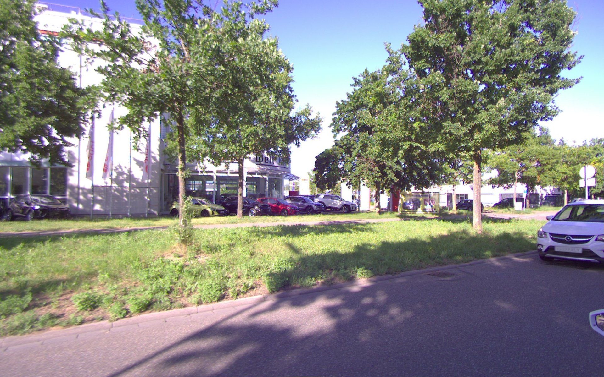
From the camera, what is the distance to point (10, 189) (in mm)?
20211

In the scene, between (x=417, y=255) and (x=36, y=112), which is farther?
(x=36, y=112)

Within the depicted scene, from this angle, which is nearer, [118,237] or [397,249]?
[397,249]

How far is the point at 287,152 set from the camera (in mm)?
17743

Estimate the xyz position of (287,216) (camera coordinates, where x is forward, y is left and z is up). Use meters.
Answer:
(20.93, 1.16, -1.66)

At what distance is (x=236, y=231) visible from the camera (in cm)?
1130

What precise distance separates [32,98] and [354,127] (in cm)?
2031

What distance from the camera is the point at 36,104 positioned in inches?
510

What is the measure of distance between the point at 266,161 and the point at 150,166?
9978 millimetres

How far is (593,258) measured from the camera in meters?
7.75

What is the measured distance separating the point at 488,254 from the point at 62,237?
1251cm

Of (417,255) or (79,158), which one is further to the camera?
(79,158)

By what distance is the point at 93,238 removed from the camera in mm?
8921

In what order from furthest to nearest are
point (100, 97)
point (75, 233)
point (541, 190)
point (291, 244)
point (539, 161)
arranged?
point (541, 190)
point (539, 161)
point (75, 233)
point (291, 244)
point (100, 97)

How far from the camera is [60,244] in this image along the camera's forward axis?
27.7 ft

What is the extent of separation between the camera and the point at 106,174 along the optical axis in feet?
61.5

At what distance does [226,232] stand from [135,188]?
564 inches

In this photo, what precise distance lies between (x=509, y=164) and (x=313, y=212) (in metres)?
24.3

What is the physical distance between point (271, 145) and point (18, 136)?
11692mm

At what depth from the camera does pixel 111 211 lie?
21641 millimetres

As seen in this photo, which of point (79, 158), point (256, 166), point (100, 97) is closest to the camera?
point (100, 97)

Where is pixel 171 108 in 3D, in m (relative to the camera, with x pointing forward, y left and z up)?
(6.76, 2.89, 1.72)

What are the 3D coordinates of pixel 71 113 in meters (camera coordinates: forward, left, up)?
(13.63, 10.24, 3.26)
